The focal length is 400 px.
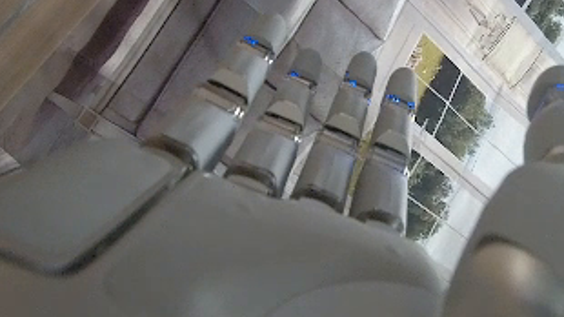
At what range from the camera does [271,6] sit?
26.15 inches

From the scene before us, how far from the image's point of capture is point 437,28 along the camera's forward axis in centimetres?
75.1

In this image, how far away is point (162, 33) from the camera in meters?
0.691

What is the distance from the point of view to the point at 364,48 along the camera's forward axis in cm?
70.3

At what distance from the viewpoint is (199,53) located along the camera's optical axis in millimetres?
704

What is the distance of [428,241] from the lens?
844 millimetres

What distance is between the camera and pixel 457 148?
2.616 ft

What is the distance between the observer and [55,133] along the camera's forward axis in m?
0.720

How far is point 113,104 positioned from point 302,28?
1.050 ft

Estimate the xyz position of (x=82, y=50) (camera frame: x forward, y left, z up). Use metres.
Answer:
(0.683, 0.292, 0.158)

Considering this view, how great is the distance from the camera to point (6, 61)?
1.667 ft

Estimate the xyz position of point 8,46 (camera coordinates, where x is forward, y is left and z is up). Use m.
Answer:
(0.470, 0.268, 0.109)

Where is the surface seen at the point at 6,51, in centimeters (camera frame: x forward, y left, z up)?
(48.1, 27.5, 10.6)
